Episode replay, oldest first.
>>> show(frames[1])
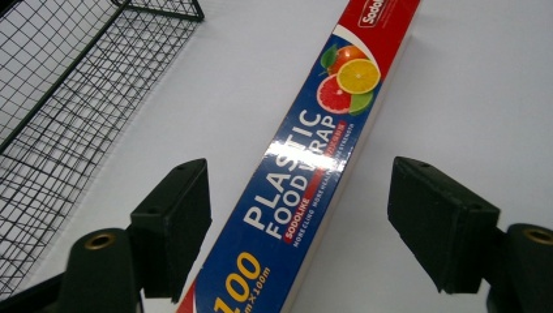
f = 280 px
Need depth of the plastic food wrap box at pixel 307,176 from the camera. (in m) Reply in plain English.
Depth: 0.170 m.

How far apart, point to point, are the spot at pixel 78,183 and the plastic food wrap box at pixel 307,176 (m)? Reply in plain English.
About 0.225 m, straight-line.

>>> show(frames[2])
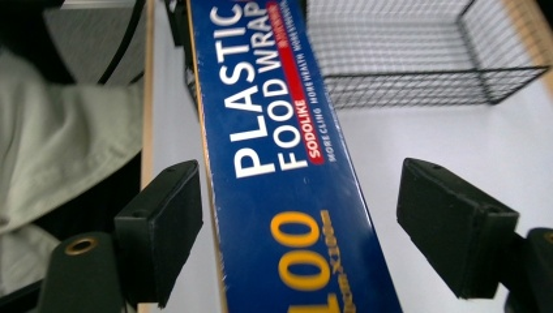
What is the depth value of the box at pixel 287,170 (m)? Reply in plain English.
0.106 m from the camera.

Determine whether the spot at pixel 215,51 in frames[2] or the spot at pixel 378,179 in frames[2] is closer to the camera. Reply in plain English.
I'd say the spot at pixel 215,51 in frames[2].

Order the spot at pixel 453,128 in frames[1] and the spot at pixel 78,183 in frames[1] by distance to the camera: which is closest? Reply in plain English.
The closer one is the spot at pixel 453,128 in frames[1].

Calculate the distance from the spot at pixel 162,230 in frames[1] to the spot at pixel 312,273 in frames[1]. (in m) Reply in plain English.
About 0.154 m.

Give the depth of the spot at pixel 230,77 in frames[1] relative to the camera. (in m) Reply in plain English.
Its depth is about 0.286 m.

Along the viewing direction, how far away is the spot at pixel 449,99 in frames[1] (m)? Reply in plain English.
I'd say 0.232 m.

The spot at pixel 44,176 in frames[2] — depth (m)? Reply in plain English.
Looks like 0.291 m.

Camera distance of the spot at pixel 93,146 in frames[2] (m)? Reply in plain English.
0.350 m, roughly.

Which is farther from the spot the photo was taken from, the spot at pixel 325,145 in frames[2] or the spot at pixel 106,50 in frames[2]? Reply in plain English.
The spot at pixel 106,50 in frames[2], I'd say.

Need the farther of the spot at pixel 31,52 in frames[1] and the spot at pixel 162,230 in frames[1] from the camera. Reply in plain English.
The spot at pixel 31,52 in frames[1] lies farther out.

